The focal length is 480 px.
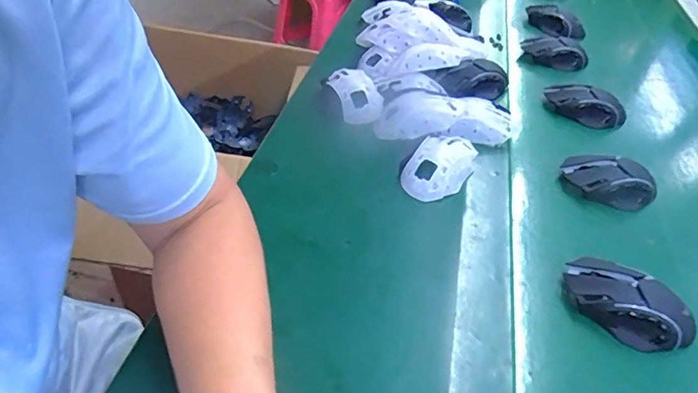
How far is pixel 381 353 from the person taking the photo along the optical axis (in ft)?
1.310

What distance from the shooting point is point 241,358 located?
1.010 ft

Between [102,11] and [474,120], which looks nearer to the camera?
[102,11]

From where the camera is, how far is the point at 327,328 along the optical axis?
408 mm

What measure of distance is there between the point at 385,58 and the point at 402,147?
0.612ft

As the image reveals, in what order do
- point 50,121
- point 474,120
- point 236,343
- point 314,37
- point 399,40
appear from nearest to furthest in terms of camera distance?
point 50,121, point 236,343, point 474,120, point 399,40, point 314,37

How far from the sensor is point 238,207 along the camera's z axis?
395 mm

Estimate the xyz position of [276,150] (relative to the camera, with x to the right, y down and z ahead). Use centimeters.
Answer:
(-8.7, -5.5, 58.0)

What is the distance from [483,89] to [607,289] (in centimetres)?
33.5

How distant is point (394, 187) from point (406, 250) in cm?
9.2

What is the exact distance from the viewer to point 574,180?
56.8 centimetres

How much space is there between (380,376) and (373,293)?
0.250 ft

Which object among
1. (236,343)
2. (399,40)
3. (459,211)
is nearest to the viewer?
(236,343)

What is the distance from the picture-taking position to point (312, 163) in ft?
1.879

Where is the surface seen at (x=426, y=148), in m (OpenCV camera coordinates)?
(0.088, -0.055, 0.550)

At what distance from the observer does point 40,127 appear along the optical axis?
0.268m

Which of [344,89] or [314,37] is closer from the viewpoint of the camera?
[344,89]

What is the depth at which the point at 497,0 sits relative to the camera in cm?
99.7

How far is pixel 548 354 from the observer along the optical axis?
419 mm

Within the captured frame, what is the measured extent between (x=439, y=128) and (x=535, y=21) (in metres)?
0.481

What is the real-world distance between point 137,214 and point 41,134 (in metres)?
0.092

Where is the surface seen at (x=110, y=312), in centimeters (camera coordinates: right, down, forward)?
(-24.8, 12.1, 50.2)

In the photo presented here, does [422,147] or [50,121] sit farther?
[422,147]
